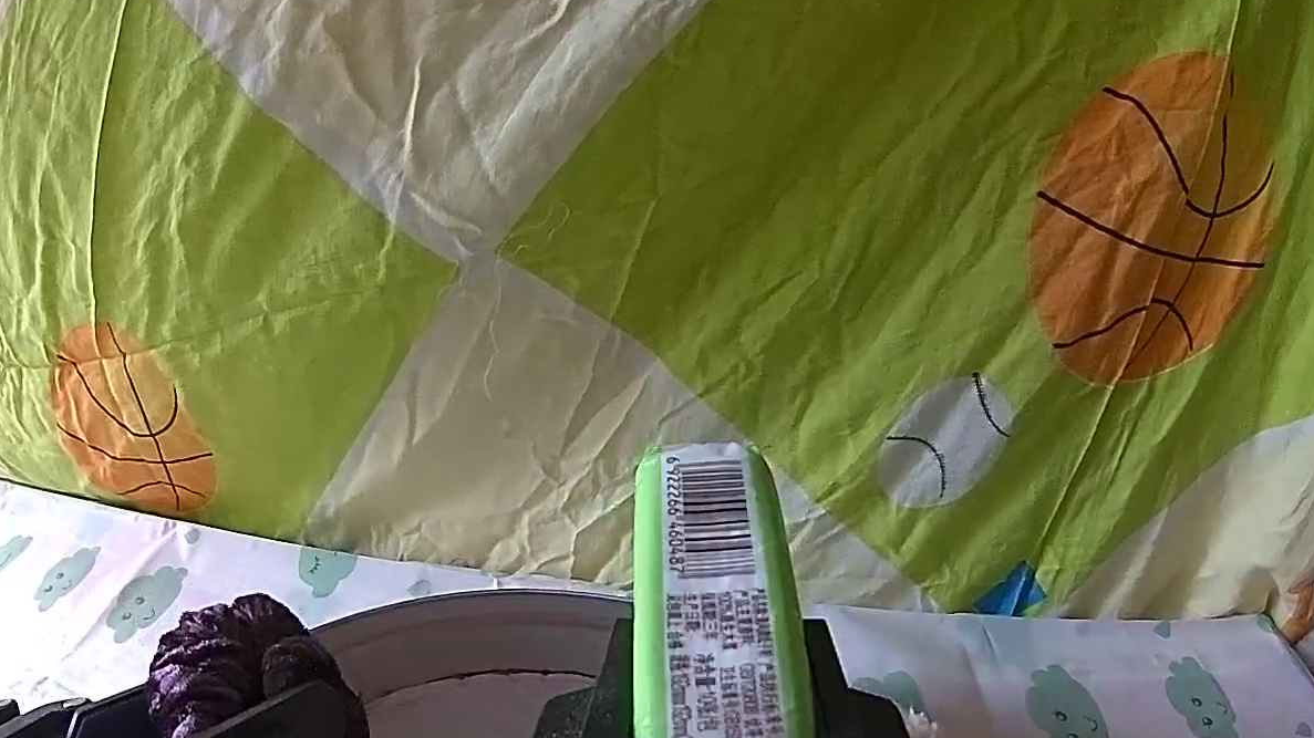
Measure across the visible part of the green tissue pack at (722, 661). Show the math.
True size ≈ 2.5 cm
Endpoints: (635, 662), (809, 661)
Size in the image = √((809 − 635)² + (662 − 661)²) = 174 px
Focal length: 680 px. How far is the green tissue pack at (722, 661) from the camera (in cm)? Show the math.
Depth = focal length × true size ÷ size in the image = 680 × 2.5 ÷ 174 = 9.8 cm
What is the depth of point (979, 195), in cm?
25.2
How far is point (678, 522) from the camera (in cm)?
11.3
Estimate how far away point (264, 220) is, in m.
0.235
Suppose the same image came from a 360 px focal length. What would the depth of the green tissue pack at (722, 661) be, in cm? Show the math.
Depth = focal length × true size ÷ size in the image = 360 × 2.5 ÷ 174 = 5.2 cm
